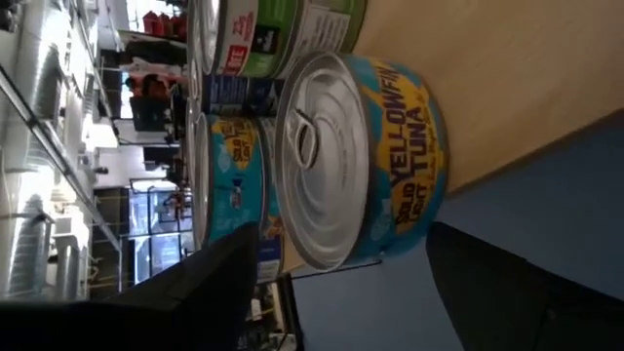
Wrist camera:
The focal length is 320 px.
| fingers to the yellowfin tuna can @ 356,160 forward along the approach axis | 0.2 in |
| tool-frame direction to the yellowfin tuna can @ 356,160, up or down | up |
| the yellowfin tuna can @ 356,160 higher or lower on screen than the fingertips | higher |
